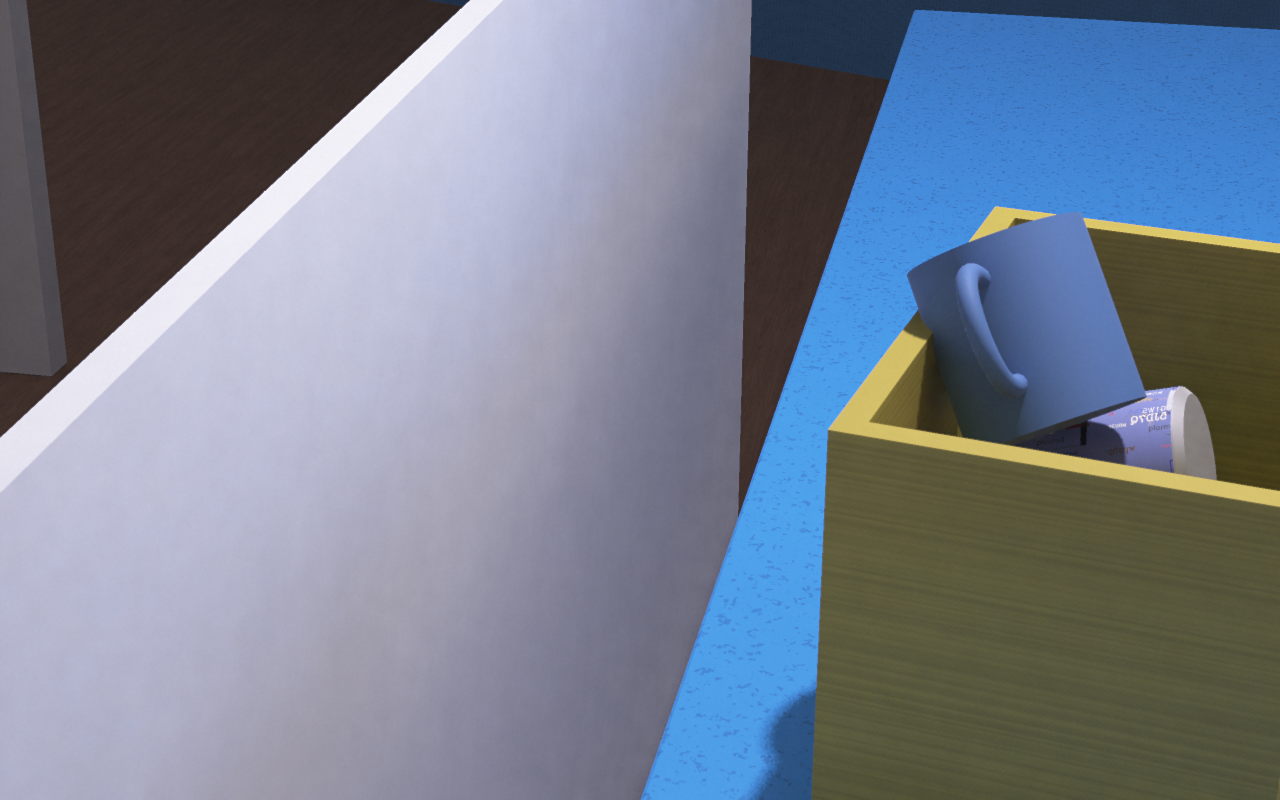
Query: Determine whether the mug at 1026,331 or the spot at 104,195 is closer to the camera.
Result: the mug at 1026,331
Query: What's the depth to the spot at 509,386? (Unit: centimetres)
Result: approximately 149.5 centimeters
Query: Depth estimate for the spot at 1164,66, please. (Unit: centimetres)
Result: approximately 221.3 centimeters
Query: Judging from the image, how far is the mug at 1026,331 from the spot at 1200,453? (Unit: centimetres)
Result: approximately 13.9 centimeters
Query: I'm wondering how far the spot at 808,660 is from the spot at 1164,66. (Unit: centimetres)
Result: approximately 121.6 centimeters
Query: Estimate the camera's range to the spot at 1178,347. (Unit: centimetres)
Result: approximately 115.9 centimeters
